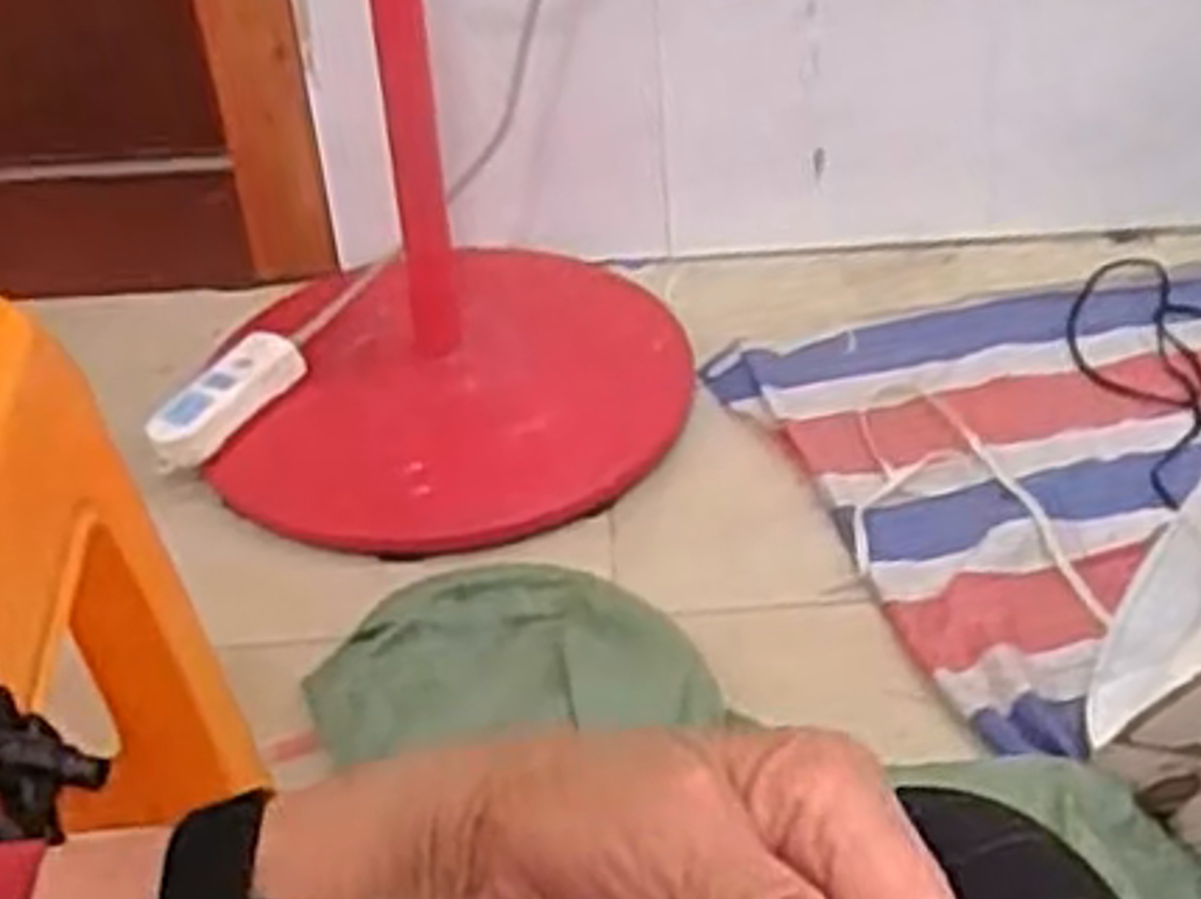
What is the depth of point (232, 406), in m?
1.348
